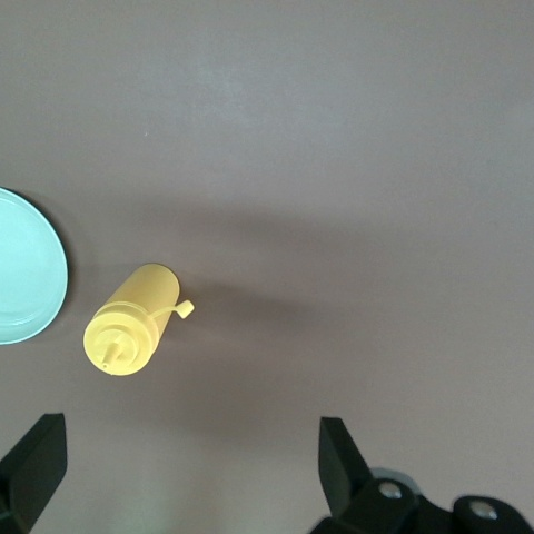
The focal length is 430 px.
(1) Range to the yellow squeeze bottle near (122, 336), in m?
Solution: roughly 0.369 metres
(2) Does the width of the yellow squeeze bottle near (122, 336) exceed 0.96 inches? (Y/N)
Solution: Y
